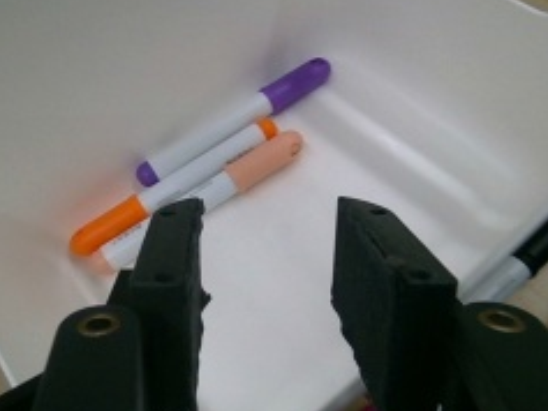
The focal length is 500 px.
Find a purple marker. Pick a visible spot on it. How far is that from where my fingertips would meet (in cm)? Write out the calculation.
Where the fingertips would meet: at (265, 232), depth ~ 11.2 cm
Purple marker: at (290, 88), depth ~ 29.5 cm
Forward = object depth - fingertip depth = 29.5 - 11.2 = 18.3 cm
Right of the fingertips ~ 2.9 cm
Down from the fingertips ~ -7.3 cm
Total distance = sqrt(forward**2 + right**2 + down**2) = sqrt(18.3**2 + 2.9**2 + (-7.3)**2) = 19.9 cm
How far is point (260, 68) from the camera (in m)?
0.300
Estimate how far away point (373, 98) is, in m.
0.293
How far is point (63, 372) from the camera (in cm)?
5.9
